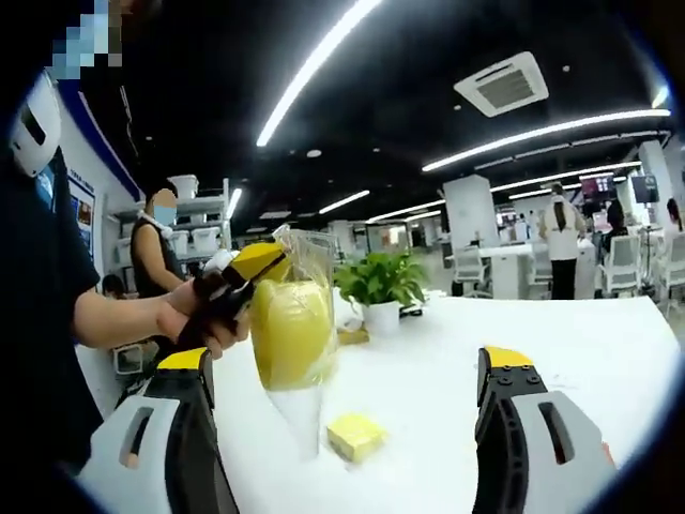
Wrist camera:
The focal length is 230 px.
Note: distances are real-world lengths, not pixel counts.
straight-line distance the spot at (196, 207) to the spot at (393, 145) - 9.7 ft
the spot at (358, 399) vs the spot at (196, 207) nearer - The spot at (358, 399)
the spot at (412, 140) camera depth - 10.4 ft
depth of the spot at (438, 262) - 16.8 ft
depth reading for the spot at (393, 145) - 10.8 ft
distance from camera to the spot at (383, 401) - 1.4 ft
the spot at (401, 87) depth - 6.2 ft
